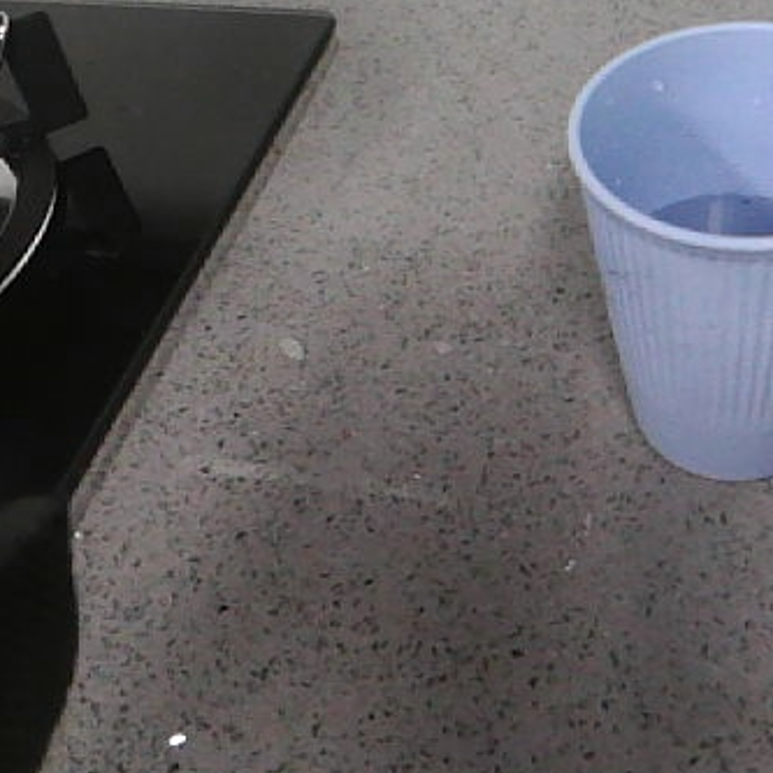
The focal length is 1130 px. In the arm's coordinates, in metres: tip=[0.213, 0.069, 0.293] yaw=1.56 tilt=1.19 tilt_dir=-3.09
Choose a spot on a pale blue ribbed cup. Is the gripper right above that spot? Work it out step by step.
Pale blue ribbed cup: at (750, 159)
Going straight down, the gripper lands: below the image
Gap right in the image ~ 0.060 m
Gap up in the image ~ 0.174 m
Image right, in the arm's axes = (cos(yaw), sin(yaw)) = (cos(1.56), sin(1.56)) = (0.011, 1.000)
Image up, in the arm's axes = (-sin(yaw), cos(yaw)) = (-1.000, 0.011)
Move = gap right * image right + gap up * image up = 0.060 * (0.011, 1.000) + 0.174 * (-1.000, 0.011) = (-0.173, 0.062) m
New position = tip + move = (0.213, 0.069) + (-0.173, 0.062) = (0.040, 0.131) m
Length of the move = sqrt((-0.173)**2 + 0.062**2) = 0.184 m
Lined up (within 0.02 m)? 0.184 >= 0.02, so no
